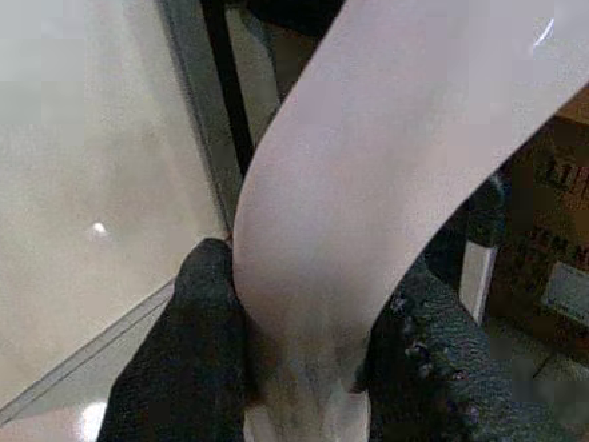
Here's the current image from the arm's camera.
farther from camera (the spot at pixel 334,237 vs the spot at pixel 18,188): the spot at pixel 18,188
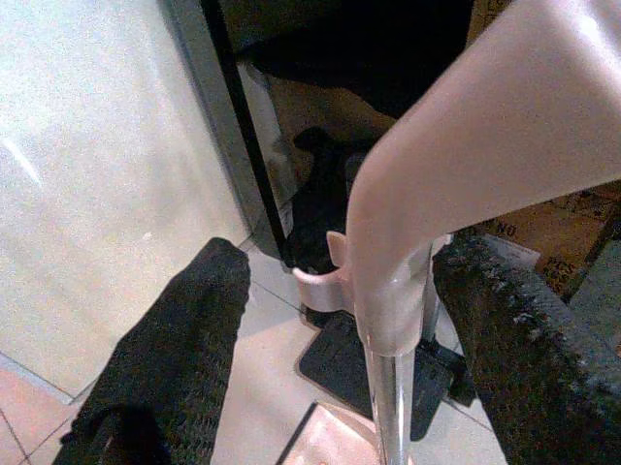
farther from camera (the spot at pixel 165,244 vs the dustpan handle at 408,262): the spot at pixel 165,244
